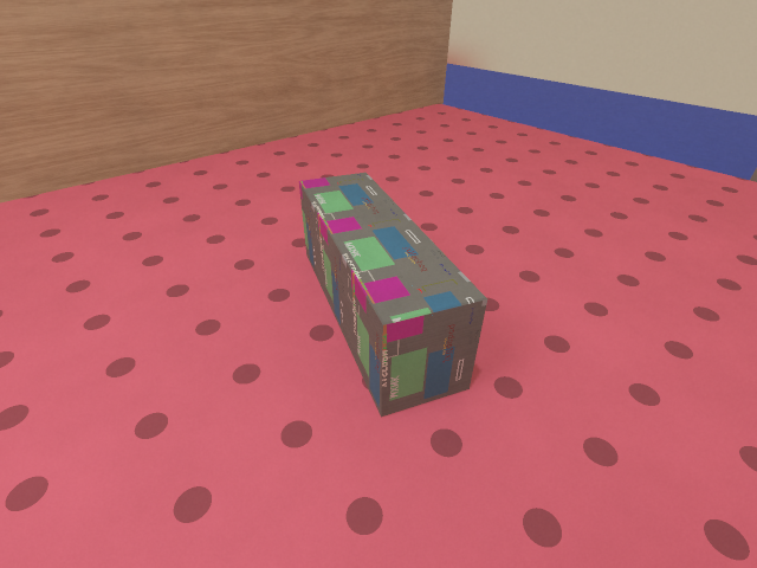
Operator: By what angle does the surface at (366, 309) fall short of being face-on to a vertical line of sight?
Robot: about 89°
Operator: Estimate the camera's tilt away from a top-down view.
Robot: about 54°
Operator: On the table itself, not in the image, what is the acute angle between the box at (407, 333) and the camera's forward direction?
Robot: about 21°
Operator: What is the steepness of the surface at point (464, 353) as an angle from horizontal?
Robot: about 90°
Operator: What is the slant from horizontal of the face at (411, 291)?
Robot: about 0°
